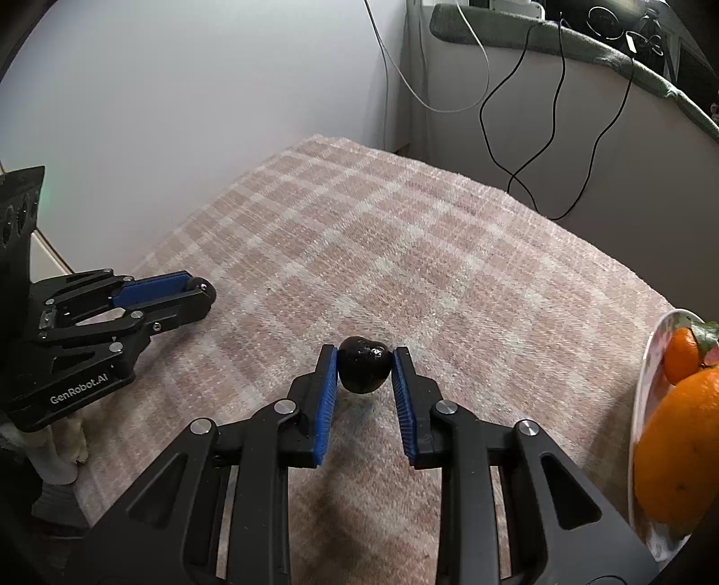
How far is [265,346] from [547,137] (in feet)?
1.57

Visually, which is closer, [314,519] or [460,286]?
[314,519]

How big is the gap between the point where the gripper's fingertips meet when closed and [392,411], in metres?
0.03

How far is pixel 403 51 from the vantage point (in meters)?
0.37

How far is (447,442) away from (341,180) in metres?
0.23

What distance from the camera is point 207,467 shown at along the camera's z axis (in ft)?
0.17

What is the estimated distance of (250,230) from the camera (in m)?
0.22

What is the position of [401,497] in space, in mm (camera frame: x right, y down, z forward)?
(19, 98, 98)

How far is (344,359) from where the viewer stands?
0.377ft

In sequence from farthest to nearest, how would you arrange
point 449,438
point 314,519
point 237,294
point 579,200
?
point 579,200 > point 237,294 > point 314,519 > point 449,438

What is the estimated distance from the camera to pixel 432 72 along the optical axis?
39.3 centimetres

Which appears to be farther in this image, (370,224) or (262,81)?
(262,81)

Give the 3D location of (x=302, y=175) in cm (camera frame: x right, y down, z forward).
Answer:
(-5.9, -10.9, 25.9)

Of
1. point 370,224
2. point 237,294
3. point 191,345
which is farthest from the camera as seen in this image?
point 370,224

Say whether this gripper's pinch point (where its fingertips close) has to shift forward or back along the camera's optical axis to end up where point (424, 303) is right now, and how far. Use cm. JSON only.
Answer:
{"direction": "forward", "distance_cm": 3.2}

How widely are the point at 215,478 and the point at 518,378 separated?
144mm

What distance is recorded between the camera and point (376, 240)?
7.68 inches

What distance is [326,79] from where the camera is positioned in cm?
31.1

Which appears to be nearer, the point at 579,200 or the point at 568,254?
the point at 568,254

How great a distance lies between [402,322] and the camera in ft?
0.51

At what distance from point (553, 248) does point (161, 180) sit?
36.9cm

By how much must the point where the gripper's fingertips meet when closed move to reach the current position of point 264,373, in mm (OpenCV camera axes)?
(-55, 13, 14)

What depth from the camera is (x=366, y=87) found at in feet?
1.22

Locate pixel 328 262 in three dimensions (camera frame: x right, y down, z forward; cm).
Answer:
(-2.2, -1.4, 18.7)

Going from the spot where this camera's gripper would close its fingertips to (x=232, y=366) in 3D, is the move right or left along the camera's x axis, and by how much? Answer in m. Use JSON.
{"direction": "left", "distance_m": 0.077}

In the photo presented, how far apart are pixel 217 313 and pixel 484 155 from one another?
1.602 feet

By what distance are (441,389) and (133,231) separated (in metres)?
0.31
